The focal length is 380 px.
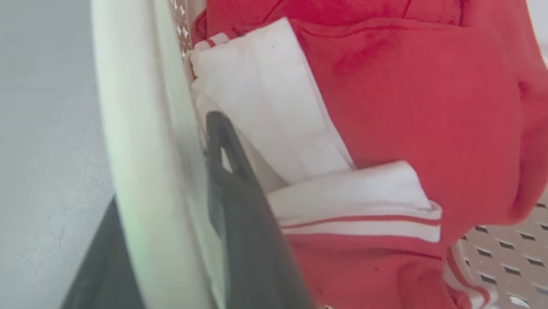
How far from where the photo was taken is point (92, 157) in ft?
1.338

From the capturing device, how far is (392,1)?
180 millimetres

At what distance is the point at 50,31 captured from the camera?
0.369 m

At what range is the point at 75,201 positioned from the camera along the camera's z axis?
1.367 ft

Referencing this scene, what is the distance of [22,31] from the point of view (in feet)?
1.192

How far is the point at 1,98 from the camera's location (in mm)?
376

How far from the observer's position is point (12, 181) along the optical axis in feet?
1.311
